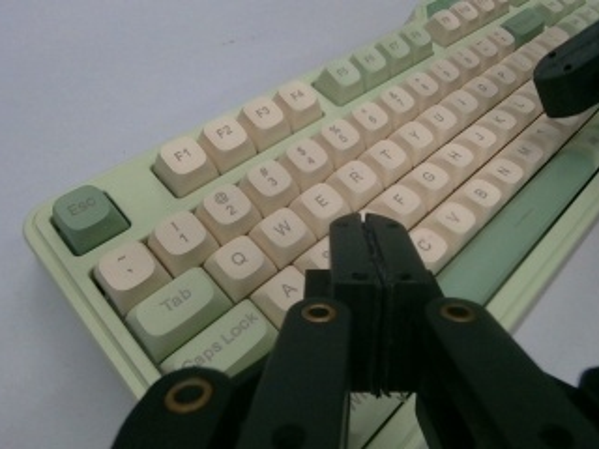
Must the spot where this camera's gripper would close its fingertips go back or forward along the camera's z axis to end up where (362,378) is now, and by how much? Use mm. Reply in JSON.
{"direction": "back", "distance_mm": 38}

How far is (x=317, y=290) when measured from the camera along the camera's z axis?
0.275 ft

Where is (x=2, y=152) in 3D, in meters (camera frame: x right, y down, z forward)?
(-0.143, -0.035, 0.203)

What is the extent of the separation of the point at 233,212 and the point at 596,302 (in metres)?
0.155

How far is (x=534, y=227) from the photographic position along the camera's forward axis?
15.2 cm

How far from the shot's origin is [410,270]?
7.6 centimetres

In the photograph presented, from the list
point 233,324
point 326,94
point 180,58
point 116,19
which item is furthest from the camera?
point 116,19

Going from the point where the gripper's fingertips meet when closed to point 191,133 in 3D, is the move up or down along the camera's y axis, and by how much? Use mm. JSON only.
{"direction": "up", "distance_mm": 43}

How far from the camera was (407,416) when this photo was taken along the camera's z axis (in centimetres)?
11.2

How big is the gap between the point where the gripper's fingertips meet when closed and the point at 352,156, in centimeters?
6.7

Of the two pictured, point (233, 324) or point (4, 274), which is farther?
point (4, 274)

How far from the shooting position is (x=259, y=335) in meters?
0.121

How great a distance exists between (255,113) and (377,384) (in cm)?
12.3

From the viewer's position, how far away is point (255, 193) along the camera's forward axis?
14.9 cm

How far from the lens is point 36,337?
0.490ft

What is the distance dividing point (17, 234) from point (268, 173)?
111mm

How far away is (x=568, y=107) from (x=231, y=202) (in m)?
0.139

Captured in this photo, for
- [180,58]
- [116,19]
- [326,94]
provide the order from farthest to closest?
[116,19]
[180,58]
[326,94]

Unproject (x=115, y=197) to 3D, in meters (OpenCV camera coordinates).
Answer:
(-0.066, -0.010, 0.150)

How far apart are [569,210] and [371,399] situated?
4.77 inches

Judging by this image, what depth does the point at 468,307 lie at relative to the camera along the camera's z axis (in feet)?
0.223

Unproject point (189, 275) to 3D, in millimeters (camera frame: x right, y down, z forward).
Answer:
(-34, 16, 130)

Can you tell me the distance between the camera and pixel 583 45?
0.507 ft

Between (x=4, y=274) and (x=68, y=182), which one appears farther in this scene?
(x=68, y=182)

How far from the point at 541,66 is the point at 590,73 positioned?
0.018m

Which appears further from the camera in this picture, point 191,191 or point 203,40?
point 203,40

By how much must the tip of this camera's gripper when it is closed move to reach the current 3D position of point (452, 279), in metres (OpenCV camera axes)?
(0.037, 0.012, 0.026)
